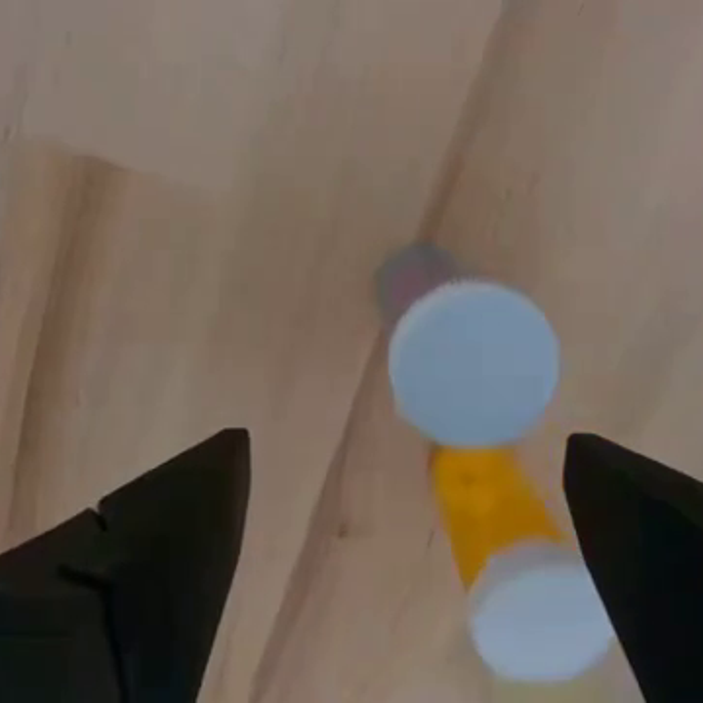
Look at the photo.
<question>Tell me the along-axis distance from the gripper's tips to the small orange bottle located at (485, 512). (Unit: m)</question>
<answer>0.017 meters</answer>
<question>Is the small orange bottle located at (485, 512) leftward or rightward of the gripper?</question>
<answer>right</answer>
